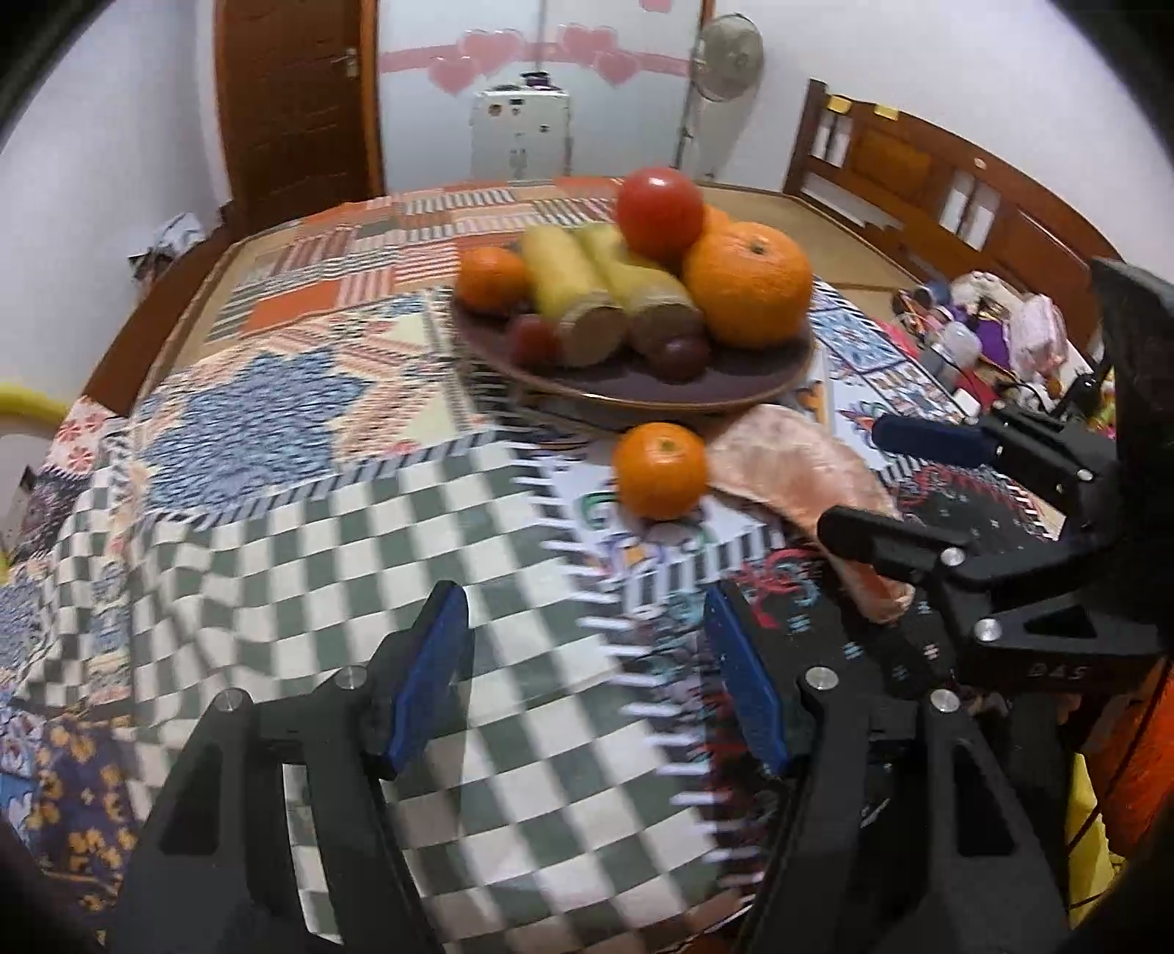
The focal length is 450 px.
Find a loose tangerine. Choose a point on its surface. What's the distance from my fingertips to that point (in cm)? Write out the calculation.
Where the fingertips would meet: pixel (588, 591), depth ≈ 13.1 cm
Loose tangerine: pixel (658, 470), depth ≈ 14.2 cm
Forward = object depth − fingertip depth = 14.2 − 13.1 = 1.1 cm
Right of the fingertips ≈ 2.2 cm
Down from the fingertips ≈ -3.6 cm
Total distance = √(forward² + right² + down²) = √(1.1² + 2.2² + (-3.6)²) = 4.4 cm
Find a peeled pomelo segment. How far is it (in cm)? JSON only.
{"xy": [799, 478], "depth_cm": 15.2}
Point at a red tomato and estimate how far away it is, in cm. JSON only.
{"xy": [658, 213], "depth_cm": 18.6}
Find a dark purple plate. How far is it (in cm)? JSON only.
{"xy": [630, 382], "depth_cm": 19.2}
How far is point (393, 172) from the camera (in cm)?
153.3
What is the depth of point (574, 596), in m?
0.139
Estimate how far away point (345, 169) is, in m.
1.788
